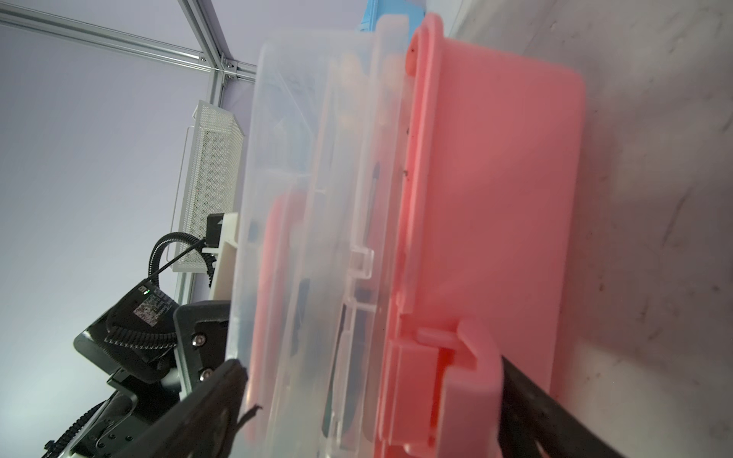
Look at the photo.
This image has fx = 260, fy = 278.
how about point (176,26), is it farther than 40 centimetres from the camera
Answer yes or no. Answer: yes
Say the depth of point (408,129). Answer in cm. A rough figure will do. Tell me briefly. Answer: Point (408,129) sits about 10 centimetres away.
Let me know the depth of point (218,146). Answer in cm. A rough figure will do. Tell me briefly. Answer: Close to 59 centimetres.
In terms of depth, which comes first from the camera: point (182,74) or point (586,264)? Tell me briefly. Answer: Looks like point (586,264).
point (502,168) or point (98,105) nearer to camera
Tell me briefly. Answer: The nearer one is point (502,168).
